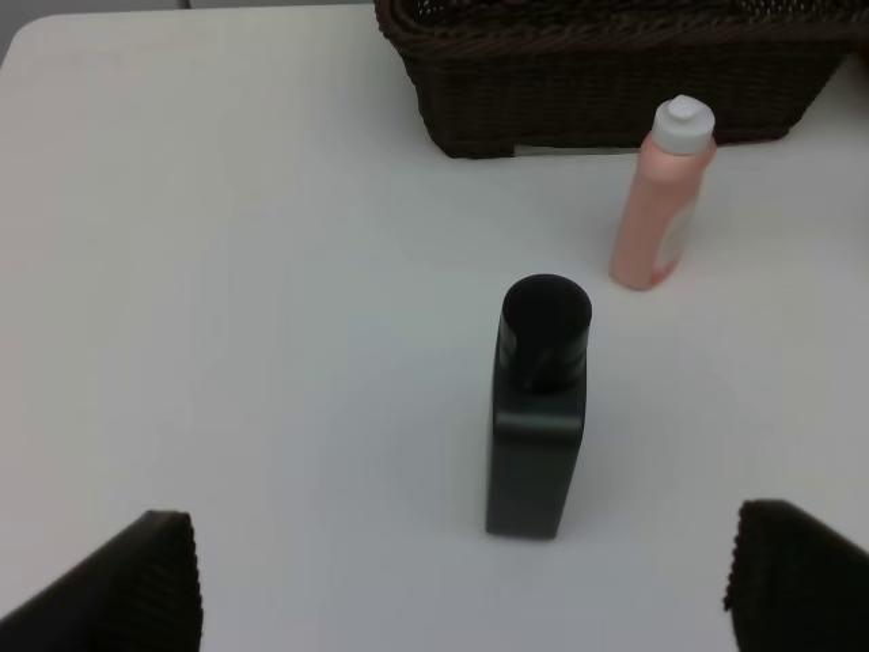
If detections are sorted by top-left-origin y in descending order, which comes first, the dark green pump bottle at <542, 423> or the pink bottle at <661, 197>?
The dark green pump bottle.

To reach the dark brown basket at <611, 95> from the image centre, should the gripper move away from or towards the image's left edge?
Away from.

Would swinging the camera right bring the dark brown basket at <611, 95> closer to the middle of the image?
Yes.

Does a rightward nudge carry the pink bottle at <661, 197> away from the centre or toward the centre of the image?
Away from the centre.

